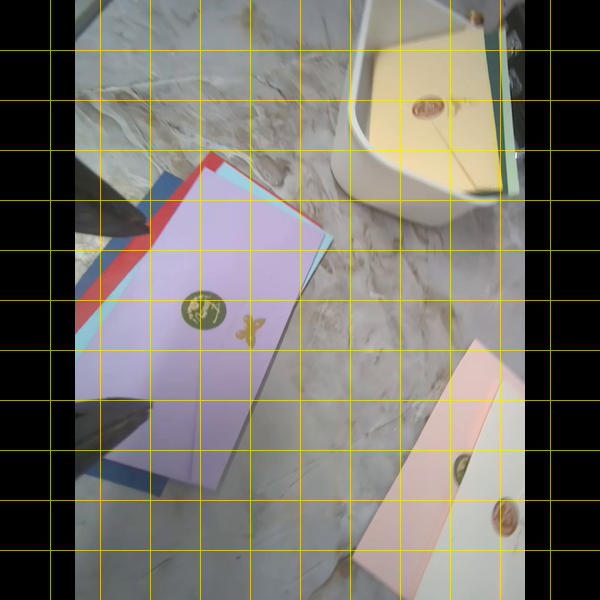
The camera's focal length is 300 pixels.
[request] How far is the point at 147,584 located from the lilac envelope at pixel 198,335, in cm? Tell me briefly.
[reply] 15.4 centimeters
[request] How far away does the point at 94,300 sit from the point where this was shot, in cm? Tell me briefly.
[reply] It's roughly 20.8 centimeters from the lens.
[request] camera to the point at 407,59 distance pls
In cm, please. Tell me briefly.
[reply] Roughly 35.7 centimeters.
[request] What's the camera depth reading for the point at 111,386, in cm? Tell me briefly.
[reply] I'd say 19.6 centimeters.
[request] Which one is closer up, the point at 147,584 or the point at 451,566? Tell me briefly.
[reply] The point at 147,584 is closer to the camera.
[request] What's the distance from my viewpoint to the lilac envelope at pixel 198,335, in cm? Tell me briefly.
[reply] I'd estimate 22.3 centimeters.
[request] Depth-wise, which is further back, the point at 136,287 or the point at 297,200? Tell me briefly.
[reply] The point at 297,200 is farther.
